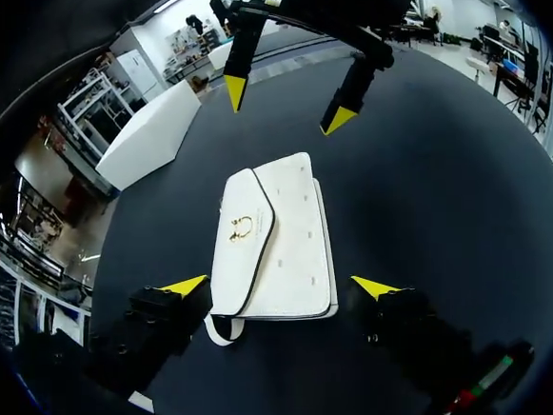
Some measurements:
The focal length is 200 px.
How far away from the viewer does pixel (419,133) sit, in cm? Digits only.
29.4

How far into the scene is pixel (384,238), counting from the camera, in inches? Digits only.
8.9

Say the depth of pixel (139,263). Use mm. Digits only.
347

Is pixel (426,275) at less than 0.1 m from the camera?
No

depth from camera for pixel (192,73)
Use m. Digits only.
4.522

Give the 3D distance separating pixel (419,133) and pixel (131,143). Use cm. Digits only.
70.8

